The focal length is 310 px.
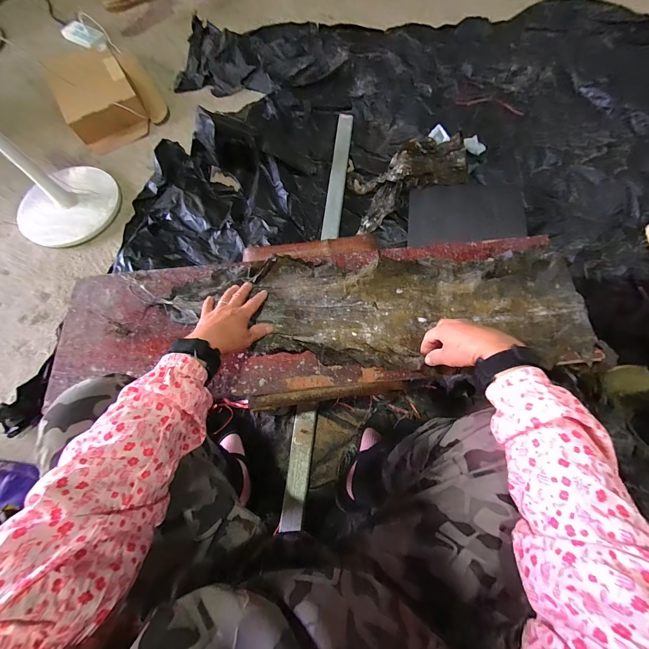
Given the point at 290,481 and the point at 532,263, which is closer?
the point at 532,263

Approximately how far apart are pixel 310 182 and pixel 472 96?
0.719 m

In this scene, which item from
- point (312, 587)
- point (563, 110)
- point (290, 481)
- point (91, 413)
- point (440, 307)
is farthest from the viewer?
point (563, 110)

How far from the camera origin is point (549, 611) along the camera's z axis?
0.237m

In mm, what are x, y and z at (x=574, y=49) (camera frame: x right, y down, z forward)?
(987, -1087, 1213)

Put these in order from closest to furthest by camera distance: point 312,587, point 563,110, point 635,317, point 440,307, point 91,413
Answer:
point 312,587 < point 91,413 < point 440,307 < point 635,317 < point 563,110

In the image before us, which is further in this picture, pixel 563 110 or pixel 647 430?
pixel 563 110

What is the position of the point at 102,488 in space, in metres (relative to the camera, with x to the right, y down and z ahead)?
(-0.193, 0.143, 0.267)

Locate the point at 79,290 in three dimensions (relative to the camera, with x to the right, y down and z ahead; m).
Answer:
(-0.437, -0.061, 0.547)

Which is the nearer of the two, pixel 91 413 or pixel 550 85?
pixel 91 413

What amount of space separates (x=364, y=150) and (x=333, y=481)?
3.418 feet

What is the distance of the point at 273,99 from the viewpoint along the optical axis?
3.470 feet

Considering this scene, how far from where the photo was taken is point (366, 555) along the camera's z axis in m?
0.375

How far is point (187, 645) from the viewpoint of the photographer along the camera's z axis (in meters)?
0.206

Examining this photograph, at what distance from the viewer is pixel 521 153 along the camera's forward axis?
1.047 metres

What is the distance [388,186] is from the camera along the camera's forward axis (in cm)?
98.2

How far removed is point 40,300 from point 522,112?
1.703 metres

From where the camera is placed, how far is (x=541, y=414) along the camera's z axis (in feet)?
0.975

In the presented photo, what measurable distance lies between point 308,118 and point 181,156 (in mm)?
454

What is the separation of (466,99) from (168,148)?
42.33 inches

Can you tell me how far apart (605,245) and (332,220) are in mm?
806

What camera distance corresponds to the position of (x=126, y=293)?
54.6 centimetres

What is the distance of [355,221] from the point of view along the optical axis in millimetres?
996
